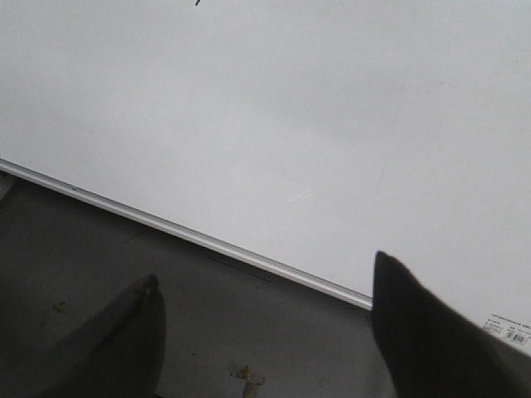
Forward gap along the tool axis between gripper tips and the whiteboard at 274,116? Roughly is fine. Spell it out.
thirty centimetres
